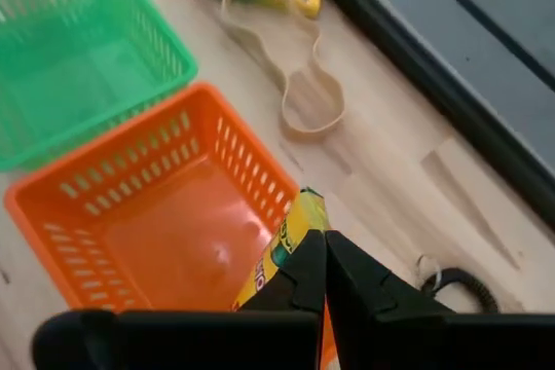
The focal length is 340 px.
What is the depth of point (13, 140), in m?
0.206
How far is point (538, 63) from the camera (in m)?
1.559
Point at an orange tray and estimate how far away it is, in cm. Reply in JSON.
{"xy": [149, 215], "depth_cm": 21.1}
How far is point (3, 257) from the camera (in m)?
0.193
